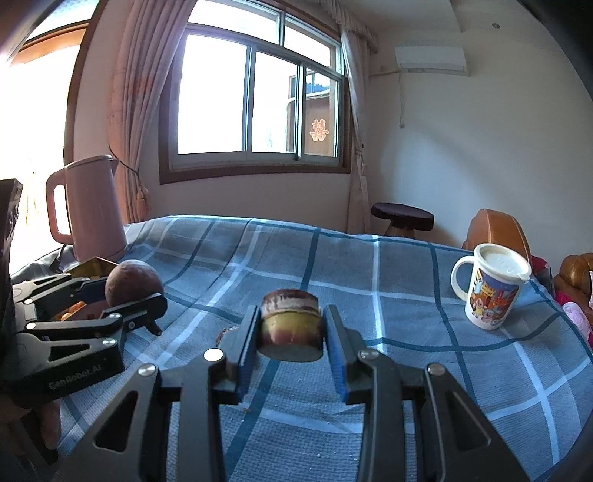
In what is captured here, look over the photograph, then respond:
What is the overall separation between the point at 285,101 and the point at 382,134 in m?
1.222

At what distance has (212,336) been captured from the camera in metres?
0.223

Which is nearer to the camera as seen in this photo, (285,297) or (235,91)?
(285,297)

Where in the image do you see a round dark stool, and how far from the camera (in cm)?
(402, 215), 177.9 cm

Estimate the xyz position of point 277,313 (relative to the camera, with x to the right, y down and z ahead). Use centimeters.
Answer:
(-0.6, 2.9, 10.7)

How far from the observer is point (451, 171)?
1747mm

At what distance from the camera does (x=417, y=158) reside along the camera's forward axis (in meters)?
1.971

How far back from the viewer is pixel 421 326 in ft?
0.783

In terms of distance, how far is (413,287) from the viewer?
30.6cm

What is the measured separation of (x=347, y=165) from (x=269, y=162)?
3.382 feet

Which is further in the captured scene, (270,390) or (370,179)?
(370,179)

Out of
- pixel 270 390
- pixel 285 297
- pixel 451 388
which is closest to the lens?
pixel 451 388

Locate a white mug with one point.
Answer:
(491, 291)

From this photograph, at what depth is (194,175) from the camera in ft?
3.808

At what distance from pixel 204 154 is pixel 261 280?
1.196m

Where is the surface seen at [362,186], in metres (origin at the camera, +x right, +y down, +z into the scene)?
(0.779, -0.713, 2.258)

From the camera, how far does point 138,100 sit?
2.255 ft

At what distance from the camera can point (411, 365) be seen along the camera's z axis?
0.606ft

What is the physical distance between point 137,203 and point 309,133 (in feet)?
5.270
